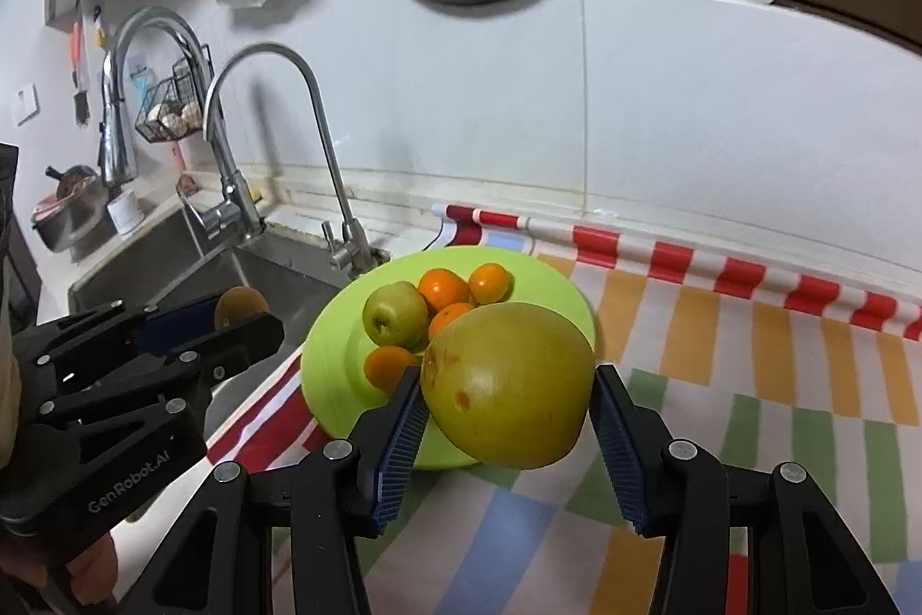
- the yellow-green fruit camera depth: 9 cm
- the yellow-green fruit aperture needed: 4 cm
